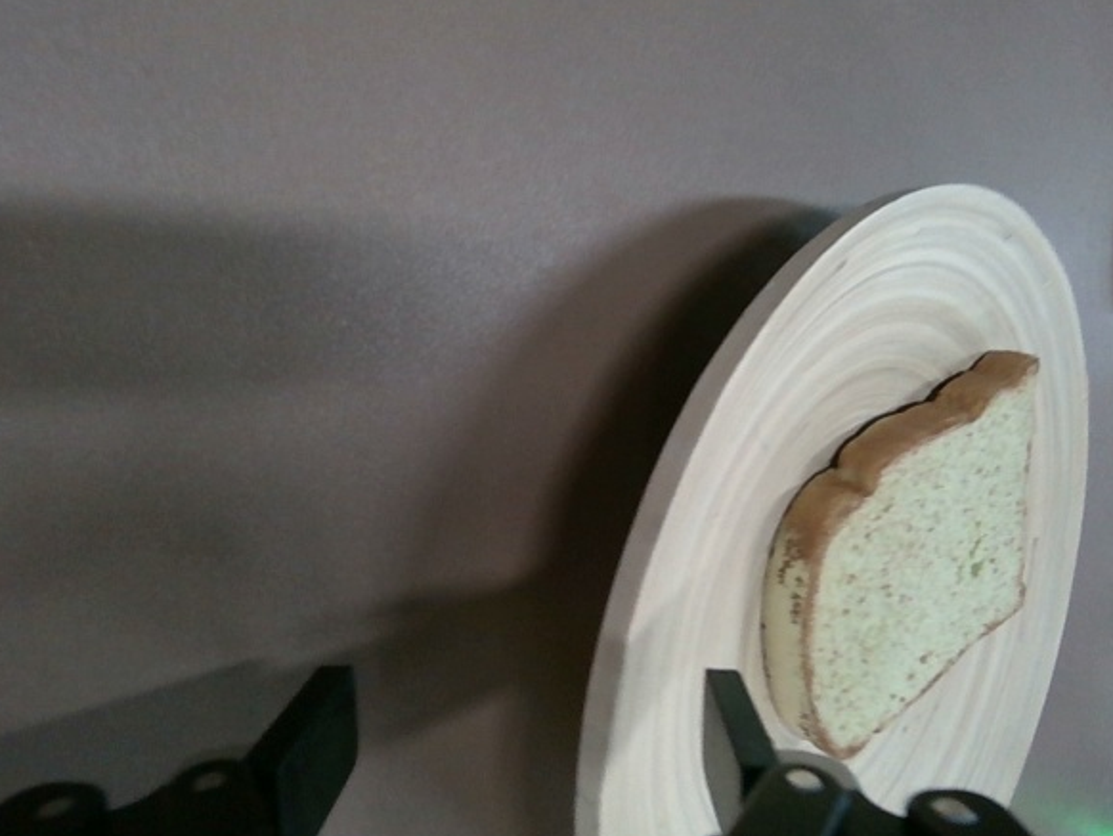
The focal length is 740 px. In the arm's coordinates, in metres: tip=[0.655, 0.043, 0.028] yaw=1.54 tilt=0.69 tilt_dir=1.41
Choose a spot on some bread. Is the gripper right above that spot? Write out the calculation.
Bread: pixel (903, 553)
Going straight down, the gripper lands at: (454, 674)
Error right in the picture ≈ 0.155 m
Error up in the picture ≈ 0.007 m
Picture right, in the arm's axes = (cos(yaw), sin(yaw)) = (cos(1.54), sin(1.54)) = (0.031, 1.000)
Picture up, in the arm's axes = (-sin(yaw), cos(yaw)) = (-1.000, 0.031)
Move = error right * picture right + error up * picture up = 0.155 * (0.031, 1.000) + 0.007 * (-1.000, 0.031) = (-0.002, 0.155) m
Goal = tip + move = (0.655, 0.043) + (-0.002, 0.155) = (0.653, 0.198) m
Length of the move = sqrt((-0.002)^2 + 0.155^2) = 0.155 m
Lined up (within 0.02 m)? 0.155 >= 0.02, so no
